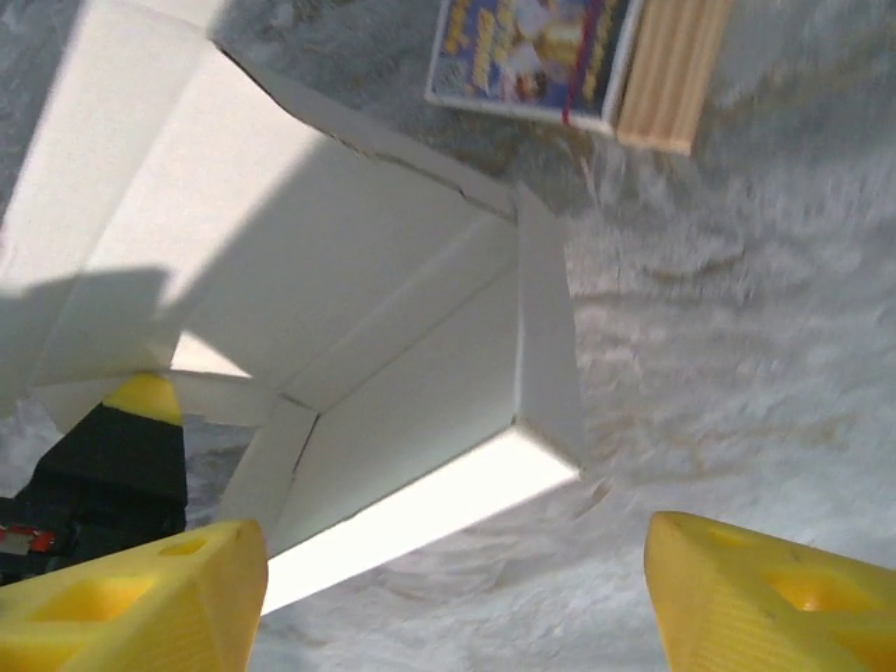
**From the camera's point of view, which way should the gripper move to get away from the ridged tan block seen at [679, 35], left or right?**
Left.

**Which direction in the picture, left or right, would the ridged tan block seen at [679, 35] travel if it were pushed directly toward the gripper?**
Left.

